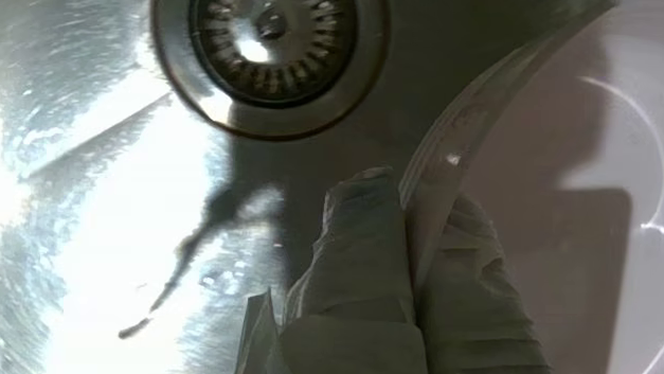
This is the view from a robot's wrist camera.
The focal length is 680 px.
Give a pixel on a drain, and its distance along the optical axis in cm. column 270, row 20, 35.4 cm
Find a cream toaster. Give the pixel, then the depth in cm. I can't tell, because I don't see any cream toaster.
